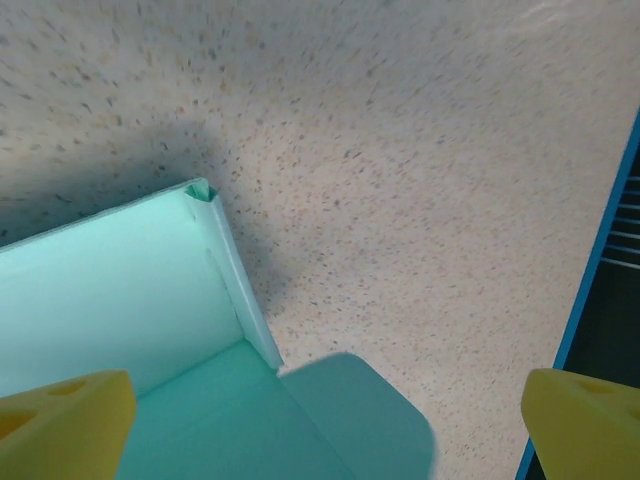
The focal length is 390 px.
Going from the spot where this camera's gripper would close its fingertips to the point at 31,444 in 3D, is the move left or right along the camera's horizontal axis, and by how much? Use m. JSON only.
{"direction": "left", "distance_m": 0.049}

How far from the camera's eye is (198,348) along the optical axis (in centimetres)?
22.3

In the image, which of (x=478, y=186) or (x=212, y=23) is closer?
(x=212, y=23)

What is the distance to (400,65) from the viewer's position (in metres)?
0.259

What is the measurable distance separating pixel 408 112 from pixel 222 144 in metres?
0.136

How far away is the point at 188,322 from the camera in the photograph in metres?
0.217

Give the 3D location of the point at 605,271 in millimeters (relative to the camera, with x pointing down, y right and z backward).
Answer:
(36, 372, -508)

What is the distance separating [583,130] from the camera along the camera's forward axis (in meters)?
0.404

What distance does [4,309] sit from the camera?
17.0 cm

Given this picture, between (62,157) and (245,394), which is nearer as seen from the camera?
(62,157)

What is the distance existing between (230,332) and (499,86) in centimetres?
28.2

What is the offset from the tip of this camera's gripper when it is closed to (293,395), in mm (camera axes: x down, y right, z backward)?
(37, -15, -92)

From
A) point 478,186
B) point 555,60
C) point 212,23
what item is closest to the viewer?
point 212,23

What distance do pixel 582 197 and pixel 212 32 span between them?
42.6 cm

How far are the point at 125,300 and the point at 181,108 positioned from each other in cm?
10.0

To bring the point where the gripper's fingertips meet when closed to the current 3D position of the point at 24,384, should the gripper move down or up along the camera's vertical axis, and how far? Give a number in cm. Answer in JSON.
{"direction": "down", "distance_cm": 3.1}

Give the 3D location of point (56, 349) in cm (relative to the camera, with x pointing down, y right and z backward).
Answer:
(5.0, -12.6, -18.4)

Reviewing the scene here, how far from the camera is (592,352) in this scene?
0.502m

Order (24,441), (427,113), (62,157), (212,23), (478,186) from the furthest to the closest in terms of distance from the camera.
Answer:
(478,186) → (427,113) → (212,23) → (62,157) → (24,441)

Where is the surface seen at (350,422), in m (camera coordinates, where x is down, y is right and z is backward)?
(0.076, 0.012, -0.166)

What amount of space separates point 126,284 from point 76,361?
0.044 meters

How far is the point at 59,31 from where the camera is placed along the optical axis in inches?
6.33

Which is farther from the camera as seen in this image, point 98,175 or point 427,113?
point 427,113

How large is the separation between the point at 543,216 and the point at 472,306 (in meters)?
0.127

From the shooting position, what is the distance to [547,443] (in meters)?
0.084

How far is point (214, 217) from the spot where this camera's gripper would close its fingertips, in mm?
110

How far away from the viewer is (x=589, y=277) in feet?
1.666
